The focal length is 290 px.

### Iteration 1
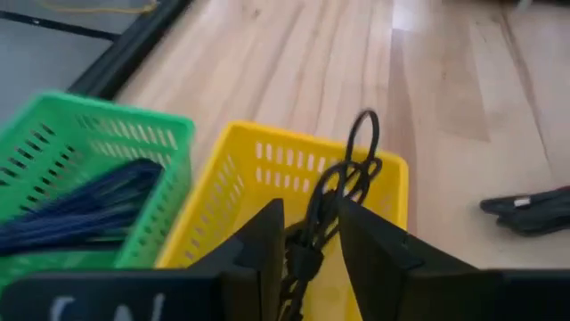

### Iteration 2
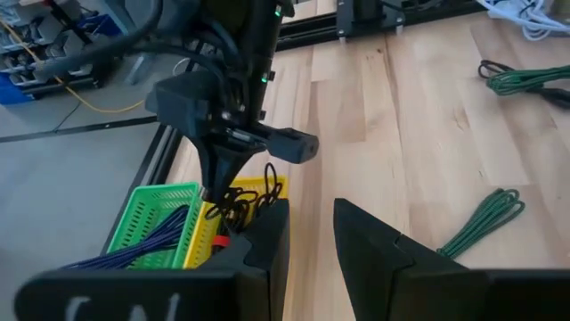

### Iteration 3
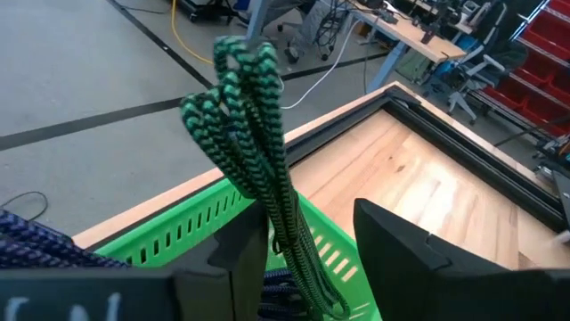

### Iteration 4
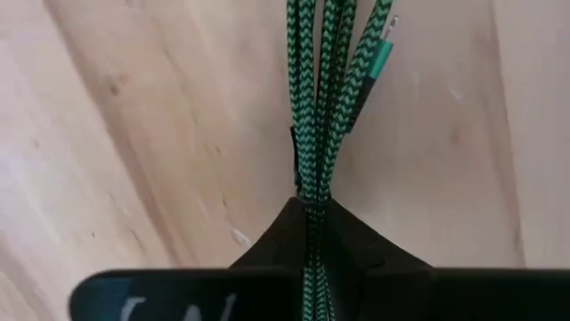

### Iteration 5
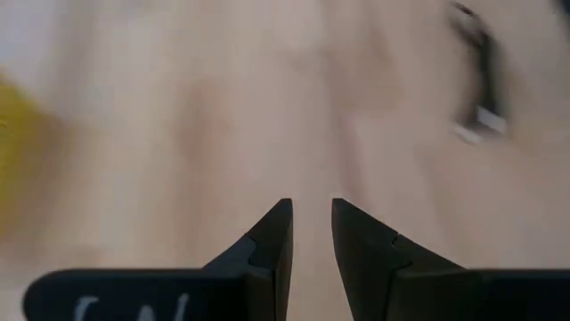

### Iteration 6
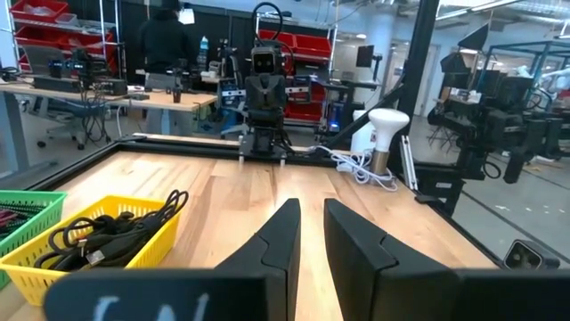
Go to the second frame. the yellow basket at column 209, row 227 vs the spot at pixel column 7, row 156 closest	yellow basket at column 209, row 227
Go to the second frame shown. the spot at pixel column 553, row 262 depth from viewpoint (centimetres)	28.2
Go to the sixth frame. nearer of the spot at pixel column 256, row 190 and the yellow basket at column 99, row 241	yellow basket at column 99, row 241
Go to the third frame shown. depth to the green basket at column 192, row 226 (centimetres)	16.5
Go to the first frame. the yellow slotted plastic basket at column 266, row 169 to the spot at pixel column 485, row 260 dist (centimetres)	16.4
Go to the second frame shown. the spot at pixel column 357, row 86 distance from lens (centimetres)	49.6
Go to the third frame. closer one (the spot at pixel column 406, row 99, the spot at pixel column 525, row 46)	spot at pixel column 406, row 99
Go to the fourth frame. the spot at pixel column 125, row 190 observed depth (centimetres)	11.3
